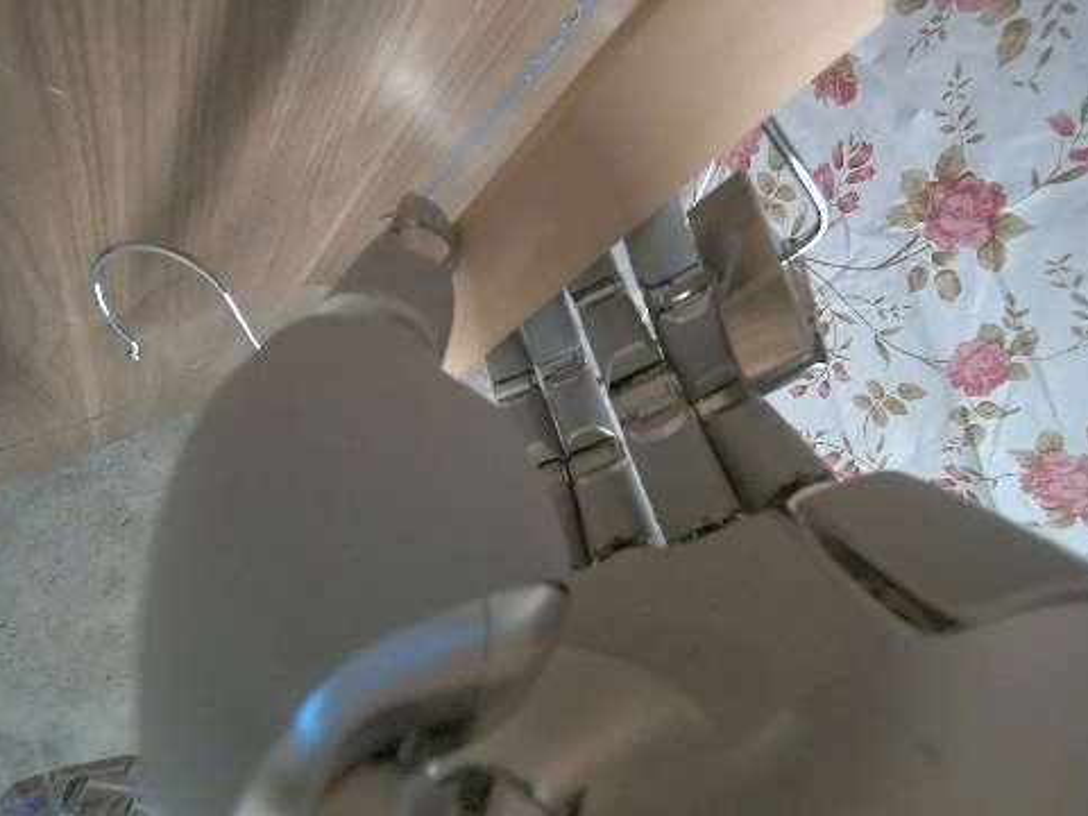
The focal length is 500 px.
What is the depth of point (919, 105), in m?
0.414
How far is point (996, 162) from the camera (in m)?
0.398
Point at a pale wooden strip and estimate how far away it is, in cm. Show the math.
Location: (615, 137)
Opposite edges: (576, 79), (674, 195)
Size in pixels = sqrt((674 - 576)^2 + (195 - 79)^2) = 152 px
Actual size: about 2.9 cm
Depth = focal length * actual size / size in pixels = 500 * 2.9 / 152 = 9.5 cm
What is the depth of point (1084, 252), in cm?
38.5
